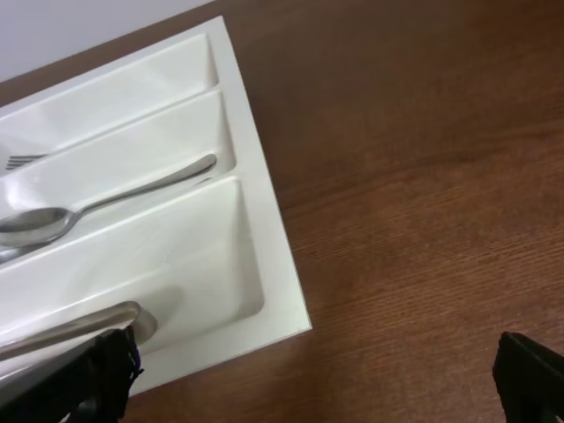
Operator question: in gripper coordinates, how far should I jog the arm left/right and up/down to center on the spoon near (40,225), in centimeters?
22.1 centimetres to the left, then 6.8 centimetres down
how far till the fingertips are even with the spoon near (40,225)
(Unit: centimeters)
20.1 centimetres
